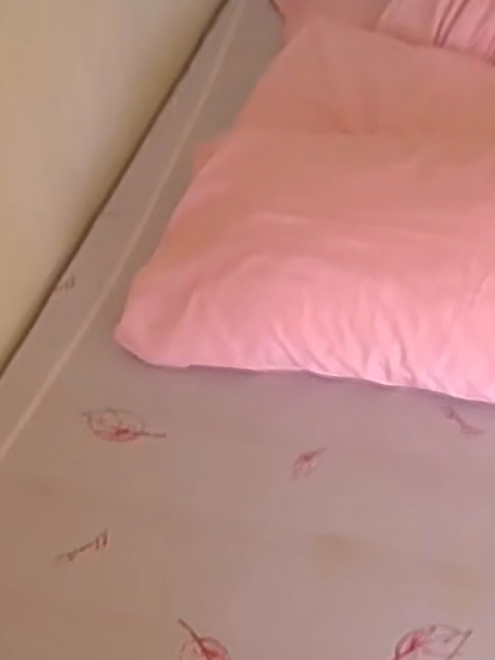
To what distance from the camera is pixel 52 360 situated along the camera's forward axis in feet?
4.117

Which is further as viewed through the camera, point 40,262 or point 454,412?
point 40,262

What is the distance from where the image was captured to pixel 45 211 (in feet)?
4.347

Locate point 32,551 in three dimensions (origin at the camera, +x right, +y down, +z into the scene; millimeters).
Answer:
(-262, 271, 1017)

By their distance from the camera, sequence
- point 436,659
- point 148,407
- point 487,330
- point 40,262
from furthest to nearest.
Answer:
point 40,262
point 148,407
point 487,330
point 436,659

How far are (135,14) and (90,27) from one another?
175mm

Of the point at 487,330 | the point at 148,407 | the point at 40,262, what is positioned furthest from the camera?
the point at 40,262

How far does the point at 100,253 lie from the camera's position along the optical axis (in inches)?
54.68

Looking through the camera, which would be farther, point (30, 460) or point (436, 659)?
point (30, 460)

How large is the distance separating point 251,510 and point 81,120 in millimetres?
684

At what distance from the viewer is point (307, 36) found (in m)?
1.471

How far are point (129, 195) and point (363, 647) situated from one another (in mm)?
863

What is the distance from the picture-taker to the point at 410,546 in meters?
0.998

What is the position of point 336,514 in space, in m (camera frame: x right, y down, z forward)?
(0.112, 0.234, 1.039)

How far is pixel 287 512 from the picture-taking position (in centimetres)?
104.7

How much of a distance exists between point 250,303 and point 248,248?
0.233 ft

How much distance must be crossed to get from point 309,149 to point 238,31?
0.617m

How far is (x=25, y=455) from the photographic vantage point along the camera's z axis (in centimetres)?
113.8

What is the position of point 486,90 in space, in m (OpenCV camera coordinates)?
(0.382, -0.372, 1.391)

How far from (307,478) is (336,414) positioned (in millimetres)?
109

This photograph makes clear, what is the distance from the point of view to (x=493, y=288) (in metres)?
1.076

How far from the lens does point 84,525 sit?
104.4 cm

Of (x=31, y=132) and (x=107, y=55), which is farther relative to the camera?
(x=107, y=55)
